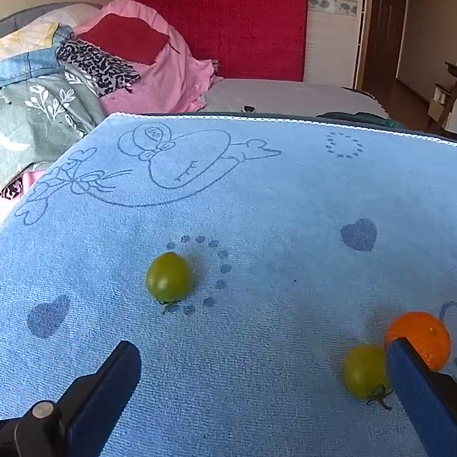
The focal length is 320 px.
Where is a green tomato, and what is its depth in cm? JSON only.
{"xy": [167, 277], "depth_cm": 17.6}
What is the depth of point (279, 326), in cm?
18.1
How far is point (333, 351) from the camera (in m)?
0.17
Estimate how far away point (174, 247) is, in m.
0.22
